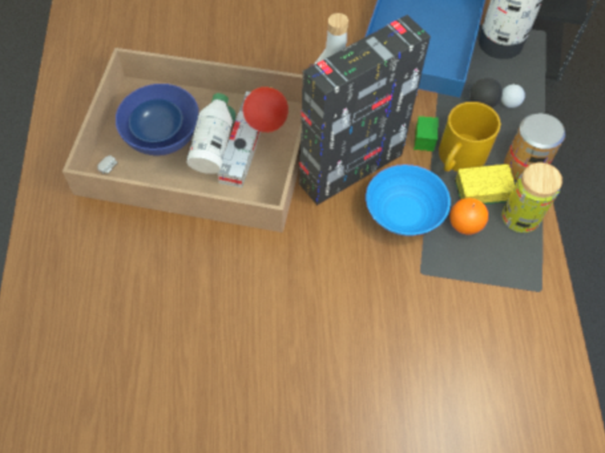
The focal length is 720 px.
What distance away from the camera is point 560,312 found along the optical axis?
3.987 ft

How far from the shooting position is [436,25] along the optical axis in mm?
1538

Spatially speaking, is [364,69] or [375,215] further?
[375,215]

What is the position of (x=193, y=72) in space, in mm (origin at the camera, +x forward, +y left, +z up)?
(1412, 215, 302)

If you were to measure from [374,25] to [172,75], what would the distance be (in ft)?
1.43

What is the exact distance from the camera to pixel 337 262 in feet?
4.12

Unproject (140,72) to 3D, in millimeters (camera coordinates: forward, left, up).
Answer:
(1441, 327, 310)

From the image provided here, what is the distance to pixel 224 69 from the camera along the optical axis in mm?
1389

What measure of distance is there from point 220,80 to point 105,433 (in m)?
0.71

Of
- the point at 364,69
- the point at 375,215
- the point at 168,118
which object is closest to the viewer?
the point at 364,69

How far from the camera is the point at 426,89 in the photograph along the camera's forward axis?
1.45m

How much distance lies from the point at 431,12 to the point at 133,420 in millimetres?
1027

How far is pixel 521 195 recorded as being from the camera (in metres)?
1.21

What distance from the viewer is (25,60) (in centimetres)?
261.9

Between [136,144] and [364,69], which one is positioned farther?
[136,144]

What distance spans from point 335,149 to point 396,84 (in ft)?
0.46

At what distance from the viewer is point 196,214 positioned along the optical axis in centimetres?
128.9
